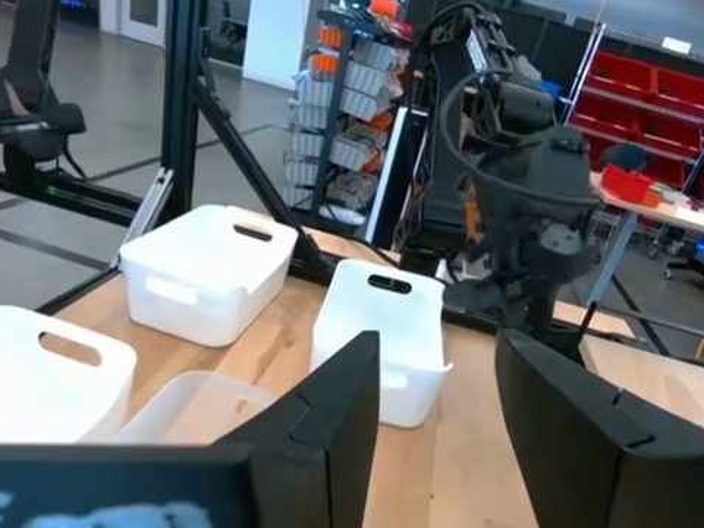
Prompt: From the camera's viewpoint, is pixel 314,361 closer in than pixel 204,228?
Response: Yes.

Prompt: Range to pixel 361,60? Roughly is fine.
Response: Approx. 250 cm.

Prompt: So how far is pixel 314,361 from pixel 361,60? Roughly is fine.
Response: Approx. 235 cm.

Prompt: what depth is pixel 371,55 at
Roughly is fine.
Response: Approx. 249 cm.

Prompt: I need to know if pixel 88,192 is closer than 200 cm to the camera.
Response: Yes.

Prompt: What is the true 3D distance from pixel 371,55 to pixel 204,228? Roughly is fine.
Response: Approx. 216 cm.

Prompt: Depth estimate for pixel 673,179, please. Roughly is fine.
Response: Approx. 337 cm.

